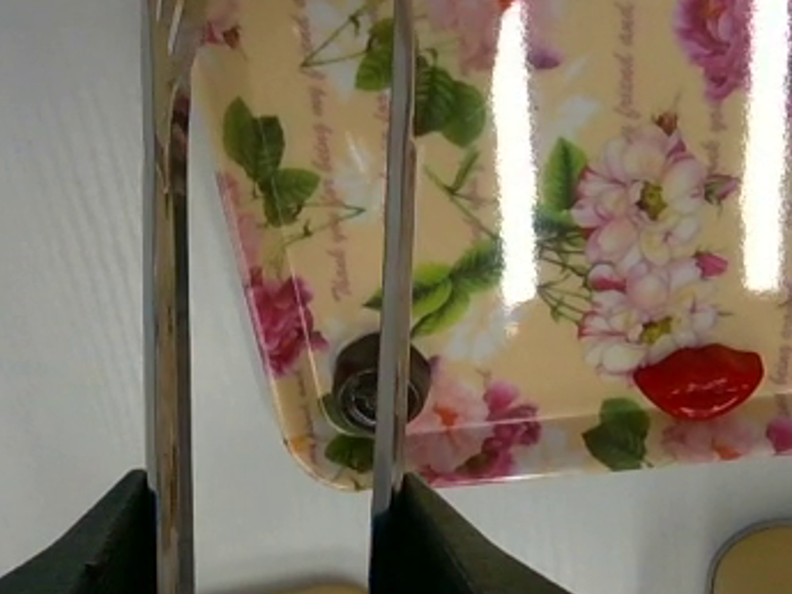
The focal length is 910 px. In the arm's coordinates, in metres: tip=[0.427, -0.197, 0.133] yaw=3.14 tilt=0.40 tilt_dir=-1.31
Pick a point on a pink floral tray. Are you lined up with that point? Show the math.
Pink floral tray: at (671, 150)
Where the gripper would land: (320, 256)
Gap right in the image ~ 0.086 m
Gap up in the image ~ 0.033 m
Image right, in the arm's axes = (cos(yaw), sin(yaw)) = (cos(3.14), sin(3.14)) = (-1.000, 0.002)
Image up, in the arm's axes = (-sin(yaw), cos(yaw)) = (-0.002, -1.000)
Move = gap right * image right + gap up * image up = 0.086 * (-1.000, 0.002) + 0.033 * (-0.002, -1.000) = (-0.086, -0.033) m
New position = tip + move = (0.427, -0.197) + (-0.086, -0.033) = (0.341, -0.230) m
Length of the move = sqrt((-0.086)**2 + (-0.033)**2) = 0.092 m
Lined up (within 0.02 m)? 0.092 >= 0.02, so no
